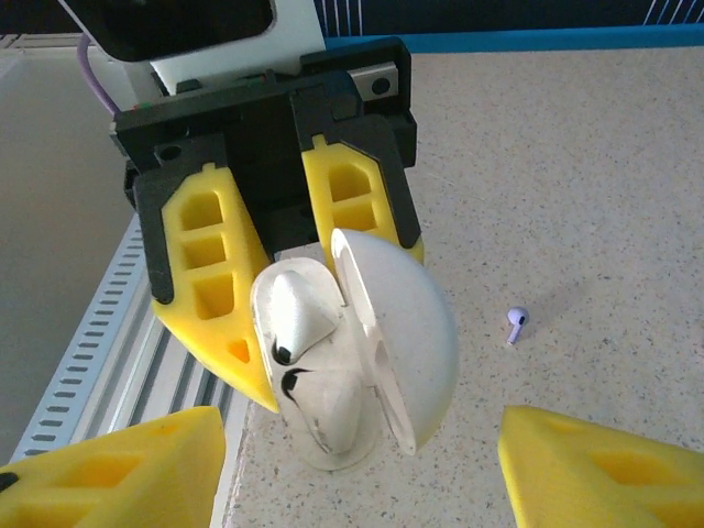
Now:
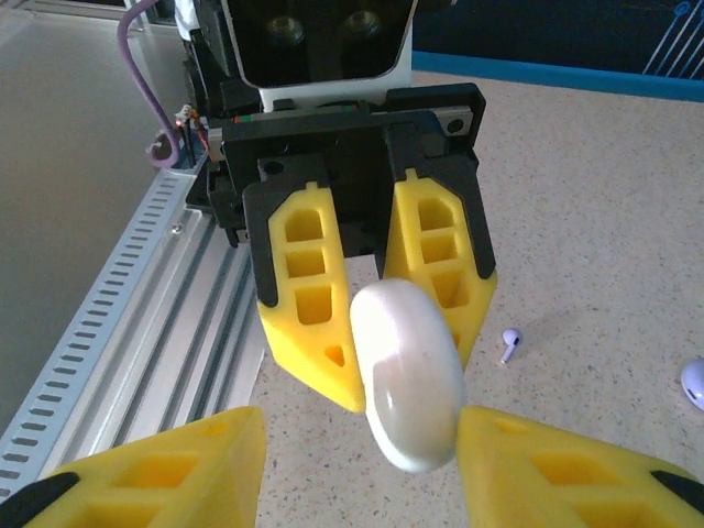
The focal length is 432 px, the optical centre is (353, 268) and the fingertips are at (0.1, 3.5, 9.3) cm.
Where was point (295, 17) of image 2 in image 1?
out of view
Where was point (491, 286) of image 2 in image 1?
[417, 256]
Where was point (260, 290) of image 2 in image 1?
[154, 287]
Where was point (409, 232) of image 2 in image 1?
[319, 205]
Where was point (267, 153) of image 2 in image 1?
[167, 139]
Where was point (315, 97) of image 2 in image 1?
[221, 74]
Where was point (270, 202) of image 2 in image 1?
[163, 190]
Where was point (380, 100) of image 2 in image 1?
[295, 70]
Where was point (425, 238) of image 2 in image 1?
[338, 209]
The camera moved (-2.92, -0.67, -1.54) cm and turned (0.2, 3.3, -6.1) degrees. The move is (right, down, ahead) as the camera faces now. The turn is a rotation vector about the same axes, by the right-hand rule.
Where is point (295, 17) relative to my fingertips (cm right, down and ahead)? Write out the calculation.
Match in image 1: out of view, so can't triangulate
Depth ≈ 9.6 cm
Right of the camera = (x − centre x) × depth / focal length = (295 − 353) × 9.6 / 432 = -1.3 cm
Down from the camera = (y − centre y) × depth / focal length = (17 − 268) × 9.6 / 432 = -5.6 cm
From the fingertips = (right, down, depth) − fingertips = (-1.3, -5.6, 9.6) − (0.1, 3.5, 9.3) = (-1.4, -9.1, 0.3) cm
Between the fingers? no
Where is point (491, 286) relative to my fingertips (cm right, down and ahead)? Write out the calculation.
Match in image 1: (417, 256)
Lens distortion: small
Without the rotation = (417, 256) rotated by (-0.2, -3.3, 6.1) degrees = (393, 263)
Disparity in x = 393 − 491 = -98 px
Pixels from centre = 393 − 353 = 40 px
Depth = (focal length × move right − pixels from centre × move ahead) / disparity = (432 × (-2.92) − 40 × (-1.54)) / (-98) = (-1261.44 − (-61.6)) / (-98) = -1199.84 / (-98) = 12.2 cm
Right of the camera = (x − centre x) × depth / focal length = (491 − 353) × 12.2 / 432 = 3.9 cm
Down from the camera = (y − centre y) × depth / focal length = (286 − 268) × 12.2 / 432 = 0.5 cm
From the fingertips = (right, down, depth) − fingertips = (3.9, 0.5, 12.2) − (0.1, 3.5, 9.3) = (3.8, -3.0, 2.9) cm
Between the fingers? no
